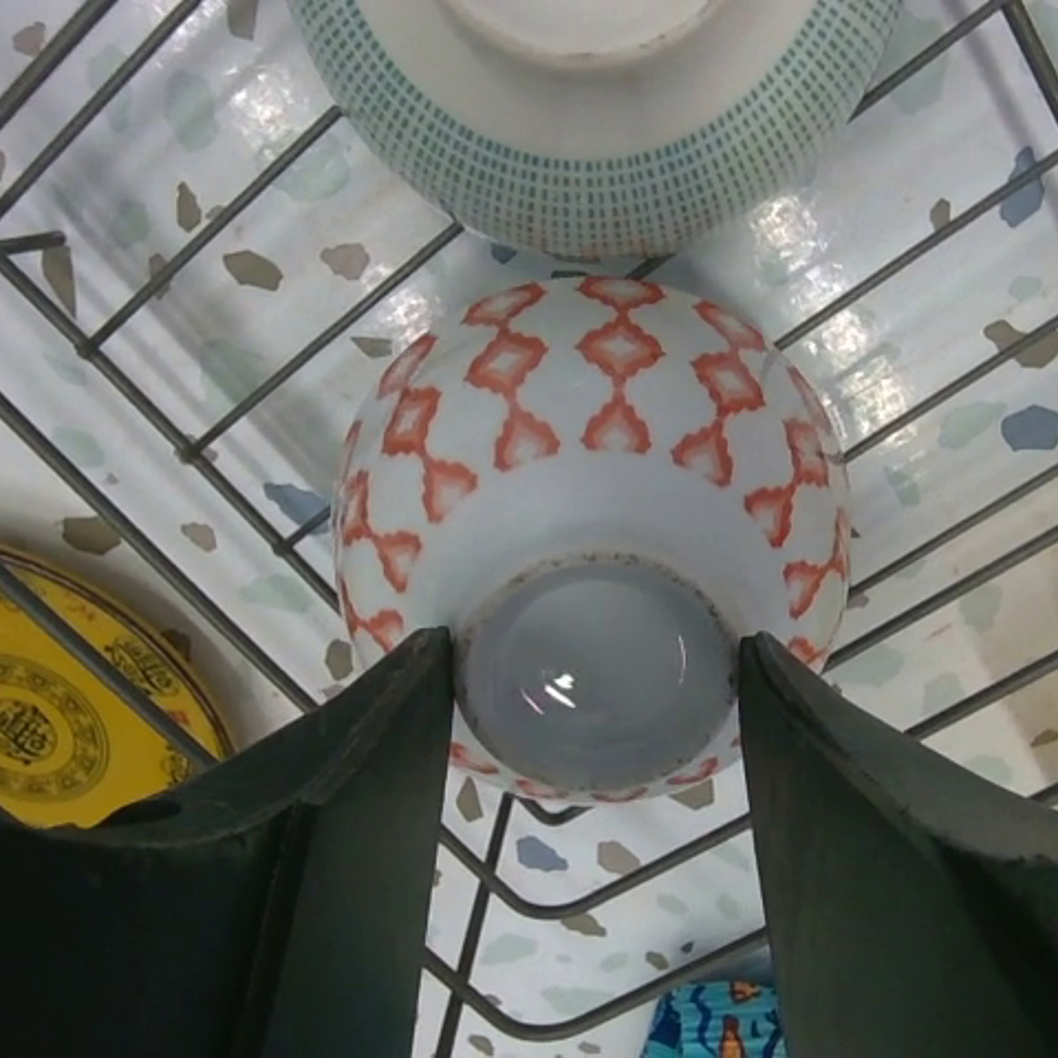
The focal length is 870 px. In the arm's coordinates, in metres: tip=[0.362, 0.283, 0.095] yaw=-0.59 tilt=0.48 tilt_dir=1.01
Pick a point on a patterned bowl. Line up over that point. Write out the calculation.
Patterned bowl: at (594, 483)
Going straight down, the gripper lands at: (595, 646)
Offset right in the image: about 0.000 m
Offset up in the image: about 0.027 m
Image right, in the arm's axes = (cos(yaw), sin(yaw)) = (cos(-0.59), sin(-0.59)) = (0.831, -0.556)
Image up, in the arm's axes = (-sin(yaw), cos(yaw)) = (0.556, 0.831)
Move = offset right * image right + offset up * image up = 0.000 * (0.831, -0.556) + 0.027 * (0.556, 0.831) = (0.015, 0.022) m
New position = tip + move = (0.362, 0.283) + (0.015, 0.022) = (0.377, 0.305) m
Length of the move = sqrt(0.015^2 + 0.022^2) = 0.027 m
Lined up before moving (within 0.02 m)? 0.027 >= 0.02, so no
